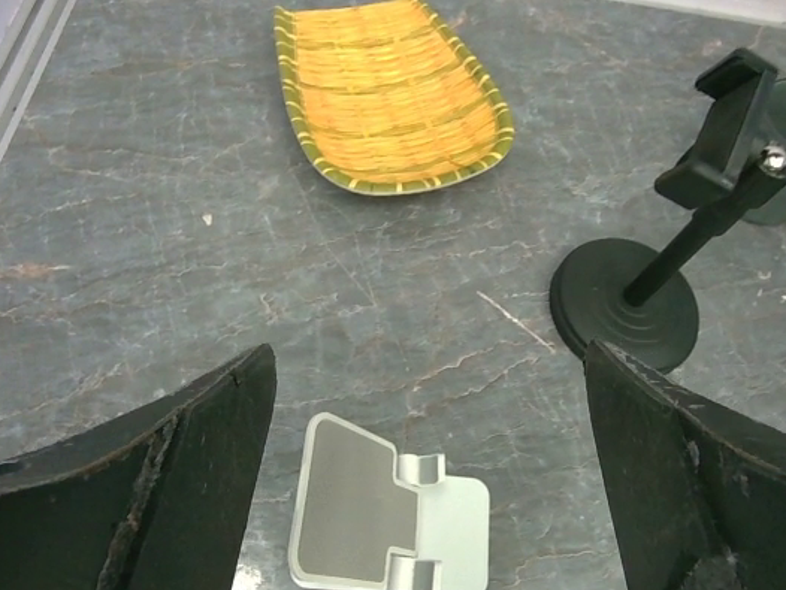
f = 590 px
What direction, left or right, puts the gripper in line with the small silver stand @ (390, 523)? left
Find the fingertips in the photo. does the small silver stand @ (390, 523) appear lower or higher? lower
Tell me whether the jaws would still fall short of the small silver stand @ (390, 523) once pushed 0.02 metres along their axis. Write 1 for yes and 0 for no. 0
